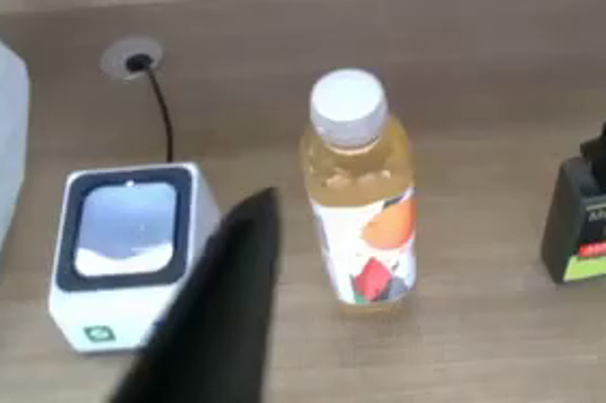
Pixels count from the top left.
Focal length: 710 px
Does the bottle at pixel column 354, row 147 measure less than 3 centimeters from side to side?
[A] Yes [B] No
B
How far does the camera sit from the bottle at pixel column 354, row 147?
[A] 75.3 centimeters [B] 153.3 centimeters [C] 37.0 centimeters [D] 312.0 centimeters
C
